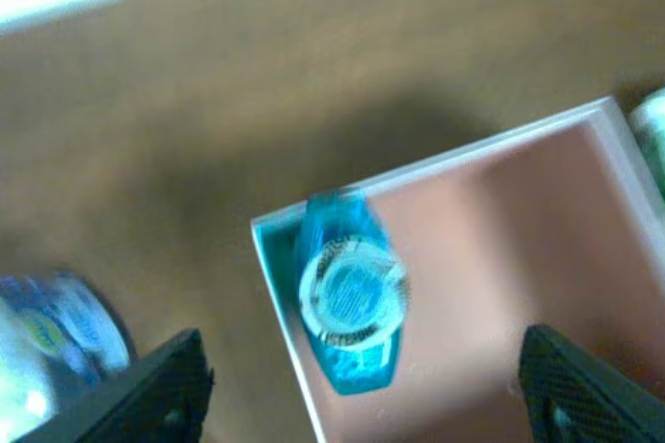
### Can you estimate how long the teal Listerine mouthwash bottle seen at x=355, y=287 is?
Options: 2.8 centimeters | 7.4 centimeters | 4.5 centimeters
7.4 centimeters

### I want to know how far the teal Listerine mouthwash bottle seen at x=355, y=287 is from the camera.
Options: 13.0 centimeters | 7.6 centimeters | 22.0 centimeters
13.0 centimeters

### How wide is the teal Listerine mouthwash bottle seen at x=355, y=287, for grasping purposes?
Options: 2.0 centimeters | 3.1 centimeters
3.1 centimeters

